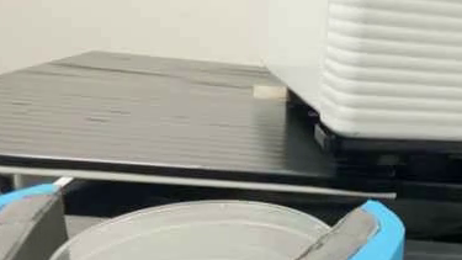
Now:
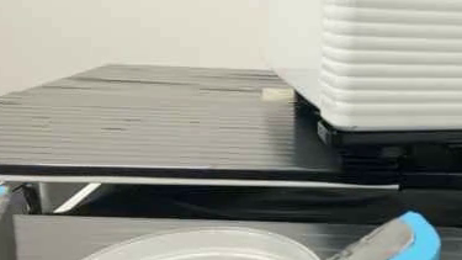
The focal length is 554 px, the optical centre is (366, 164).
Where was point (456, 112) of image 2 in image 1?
[461, 123]
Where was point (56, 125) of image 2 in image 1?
[36, 113]
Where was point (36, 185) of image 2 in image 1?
[11, 176]
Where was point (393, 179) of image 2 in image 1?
[390, 187]
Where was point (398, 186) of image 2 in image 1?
[395, 195]
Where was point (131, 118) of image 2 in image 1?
[116, 110]
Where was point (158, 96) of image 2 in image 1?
[145, 88]
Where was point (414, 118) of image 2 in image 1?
[418, 127]
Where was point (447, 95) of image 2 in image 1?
[453, 105]
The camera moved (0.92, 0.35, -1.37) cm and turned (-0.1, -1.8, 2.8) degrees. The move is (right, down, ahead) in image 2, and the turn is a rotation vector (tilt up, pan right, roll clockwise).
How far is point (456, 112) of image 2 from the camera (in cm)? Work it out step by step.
In image 1: (461, 123)
Lens distortion: small
Without the rotation = (461, 123) rotated by (0.1, 1.8, -2.8) degrees = (477, 117)
Parallax in x = 477 - 456 = 21 px
Pixels from centre = 477 - 366 = 111 px
Depth = (focal length * move right - pixels from centre * move ahead) / parallax = (554 * 0.92 - 111 * (-1.37)) / 21 = (509.68 - (-152.07)) / 21 = 661.75 / 21 = 31.5 cm
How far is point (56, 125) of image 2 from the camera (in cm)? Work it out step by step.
In image 1: (36, 113)
Lens distortion: small
Without the rotation = (36, 113) rotated by (0.1, 1.8, -2.8) degrees = (57, 128)
Parallax in y = 128 - 125 = 3 px, too small to triangulate
Depth by eye ~ 50.9 cm
